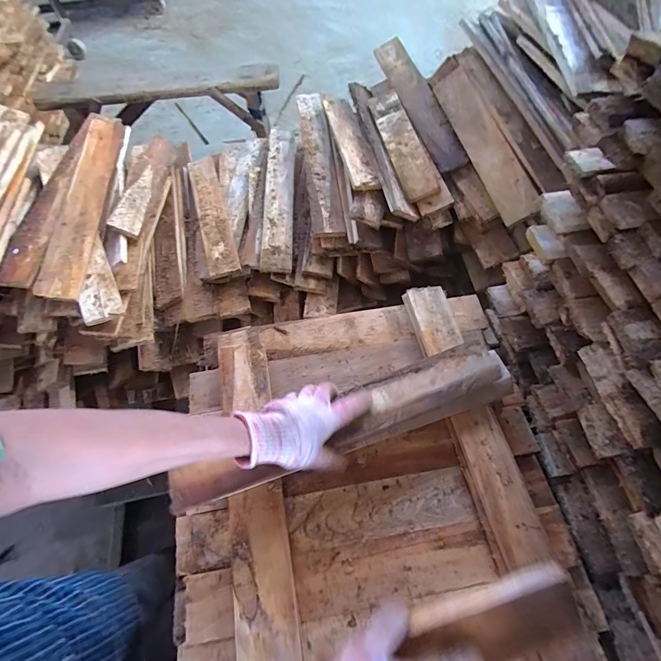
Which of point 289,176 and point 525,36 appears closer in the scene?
point 525,36

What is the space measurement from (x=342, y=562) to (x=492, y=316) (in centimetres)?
47.1

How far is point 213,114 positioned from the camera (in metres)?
2.118

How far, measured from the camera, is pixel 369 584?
1.529ft

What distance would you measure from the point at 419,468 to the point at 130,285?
0.709 metres

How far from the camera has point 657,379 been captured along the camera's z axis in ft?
1.182

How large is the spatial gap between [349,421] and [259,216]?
62.3 cm

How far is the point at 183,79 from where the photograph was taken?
5.295ft

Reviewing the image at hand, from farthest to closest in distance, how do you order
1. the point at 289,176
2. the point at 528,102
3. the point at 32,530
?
the point at 32,530 → the point at 289,176 → the point at 528,102

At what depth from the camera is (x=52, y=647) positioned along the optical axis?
45.0 cm

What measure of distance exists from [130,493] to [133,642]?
0.518 meters

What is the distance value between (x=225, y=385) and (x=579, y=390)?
497 millimetres

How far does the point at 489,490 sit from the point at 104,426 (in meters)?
0.458

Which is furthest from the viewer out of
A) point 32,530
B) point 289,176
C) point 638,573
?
point 32,530

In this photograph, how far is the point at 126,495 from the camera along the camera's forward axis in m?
1.061

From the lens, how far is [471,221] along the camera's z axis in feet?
2.551

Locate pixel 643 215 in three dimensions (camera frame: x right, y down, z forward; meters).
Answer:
(0.322, -0.119, 0.380)

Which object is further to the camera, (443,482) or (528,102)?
(528,102)

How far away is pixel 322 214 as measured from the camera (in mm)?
838

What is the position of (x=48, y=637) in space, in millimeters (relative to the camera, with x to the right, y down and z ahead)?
(-347, 378, 454)

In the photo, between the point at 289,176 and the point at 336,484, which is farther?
the point at 289,176

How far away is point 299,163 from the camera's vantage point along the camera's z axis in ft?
3.167

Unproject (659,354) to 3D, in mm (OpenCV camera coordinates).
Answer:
(326, 24, 366)
